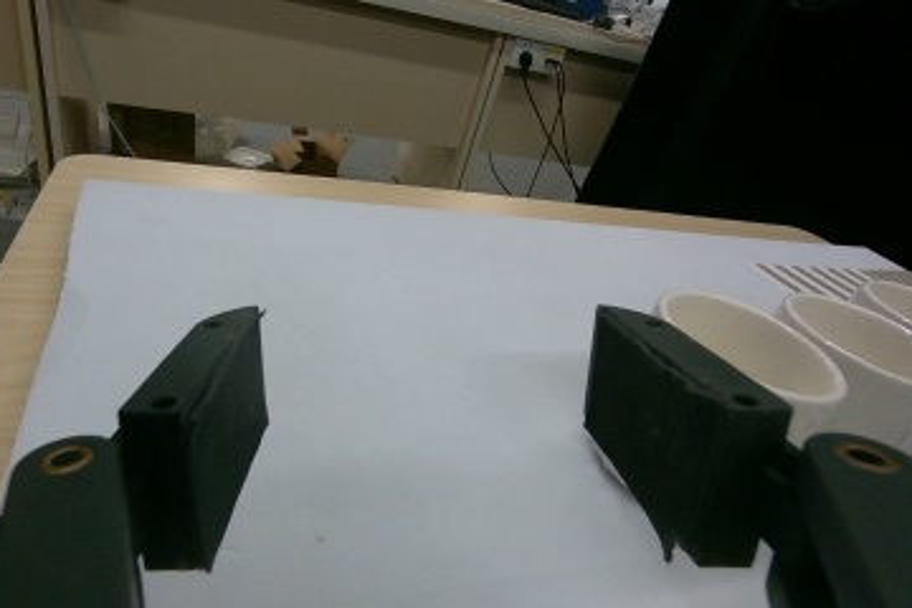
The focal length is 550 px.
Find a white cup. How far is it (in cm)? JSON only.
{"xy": [741, 333], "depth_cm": 21.9}
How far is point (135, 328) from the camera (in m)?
0.241
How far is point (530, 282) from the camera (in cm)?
35.1
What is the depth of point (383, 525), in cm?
18.5
